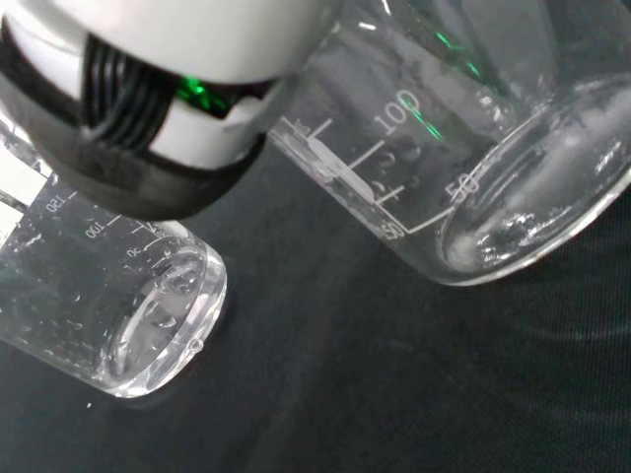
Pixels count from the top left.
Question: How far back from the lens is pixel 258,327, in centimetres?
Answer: 19.2

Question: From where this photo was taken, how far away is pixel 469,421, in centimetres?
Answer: 12.1

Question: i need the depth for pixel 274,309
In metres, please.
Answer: 0.192

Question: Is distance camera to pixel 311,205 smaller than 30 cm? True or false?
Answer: True.

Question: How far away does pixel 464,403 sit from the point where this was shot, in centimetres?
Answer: 12.4

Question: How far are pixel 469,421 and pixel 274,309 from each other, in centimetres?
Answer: 8.4

